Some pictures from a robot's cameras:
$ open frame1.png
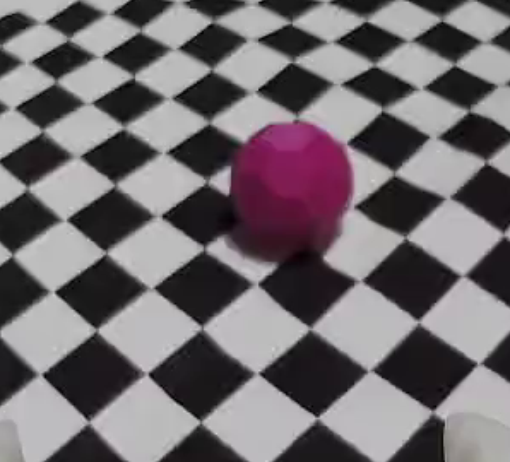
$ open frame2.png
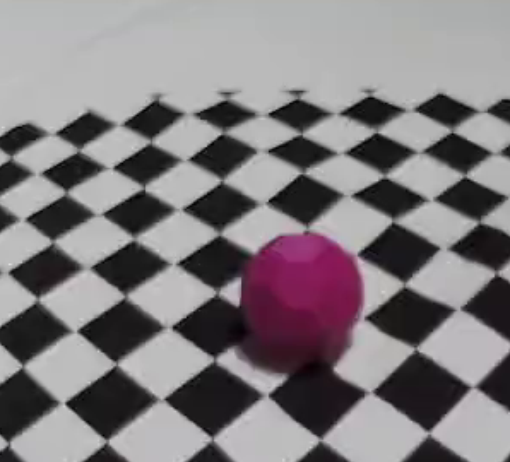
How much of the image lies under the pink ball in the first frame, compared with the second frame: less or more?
More.
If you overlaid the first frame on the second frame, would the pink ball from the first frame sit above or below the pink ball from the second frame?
Above.
